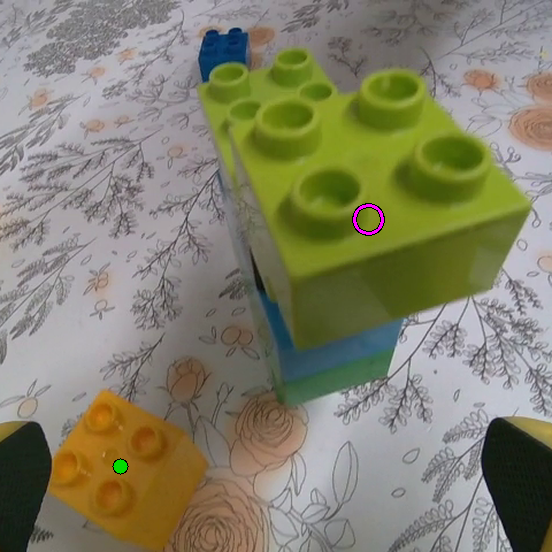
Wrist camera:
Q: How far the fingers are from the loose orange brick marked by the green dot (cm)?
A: 5.5 cm
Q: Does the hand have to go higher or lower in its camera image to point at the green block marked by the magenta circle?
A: up
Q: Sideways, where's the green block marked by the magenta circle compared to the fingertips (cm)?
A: 1.2 cm to the right
